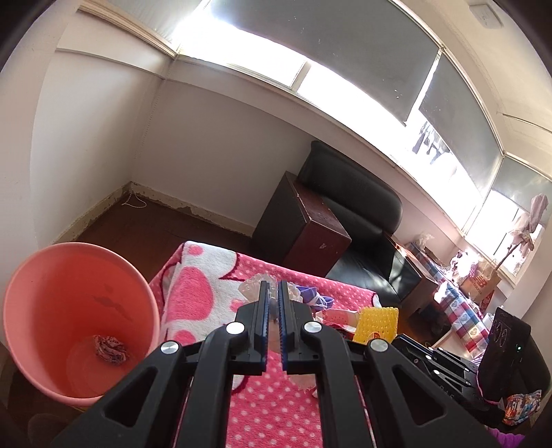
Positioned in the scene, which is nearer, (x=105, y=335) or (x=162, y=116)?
(x=105, y=335)

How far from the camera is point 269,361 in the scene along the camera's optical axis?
26.8cm

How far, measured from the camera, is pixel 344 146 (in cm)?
121.1

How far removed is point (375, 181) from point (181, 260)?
4.285ft

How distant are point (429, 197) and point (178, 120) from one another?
1.967m

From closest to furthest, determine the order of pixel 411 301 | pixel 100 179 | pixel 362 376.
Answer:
pixel 362 376, pixel 100 179, pixel 411 301

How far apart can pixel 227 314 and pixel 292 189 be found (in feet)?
2.560

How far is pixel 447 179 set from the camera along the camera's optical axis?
4.834 feet

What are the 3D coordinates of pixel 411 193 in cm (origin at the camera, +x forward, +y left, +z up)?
(143.2, -110.0, 33.1)

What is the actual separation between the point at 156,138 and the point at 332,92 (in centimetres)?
114.9

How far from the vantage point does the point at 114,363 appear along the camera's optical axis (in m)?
0.260

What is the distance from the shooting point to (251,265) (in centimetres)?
42.1

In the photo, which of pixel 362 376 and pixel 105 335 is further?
pixel 105 335

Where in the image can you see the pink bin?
(69, 310)

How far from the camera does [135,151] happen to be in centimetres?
108.6

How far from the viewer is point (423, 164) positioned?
4.571ft

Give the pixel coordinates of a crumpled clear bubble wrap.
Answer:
[251, 286]

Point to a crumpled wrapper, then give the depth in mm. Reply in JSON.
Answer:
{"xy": [110, 348], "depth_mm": 257}

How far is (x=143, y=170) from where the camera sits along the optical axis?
46.75 inches

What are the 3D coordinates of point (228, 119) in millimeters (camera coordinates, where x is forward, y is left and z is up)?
(1096, 271, 672)
